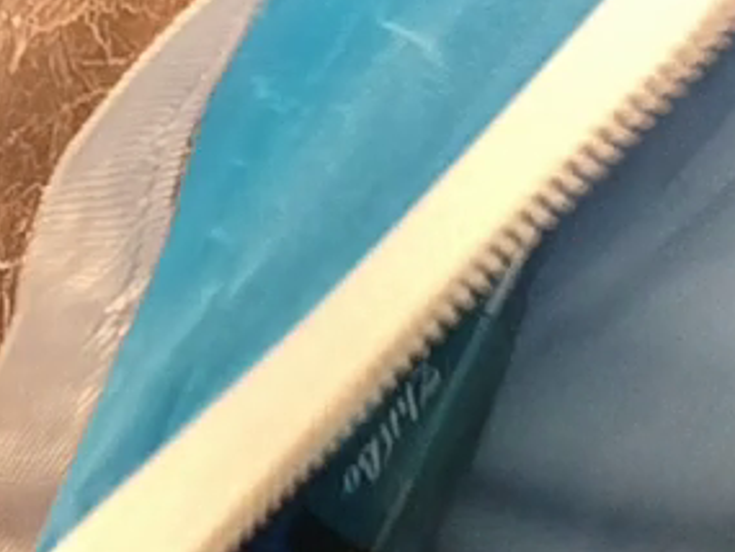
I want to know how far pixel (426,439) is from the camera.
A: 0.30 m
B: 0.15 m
B
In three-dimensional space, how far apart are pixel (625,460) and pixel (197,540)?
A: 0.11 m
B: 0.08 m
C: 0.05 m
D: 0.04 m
B
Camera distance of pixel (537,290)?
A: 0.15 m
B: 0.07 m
A
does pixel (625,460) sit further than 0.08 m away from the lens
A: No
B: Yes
B
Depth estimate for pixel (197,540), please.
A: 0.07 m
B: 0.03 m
A
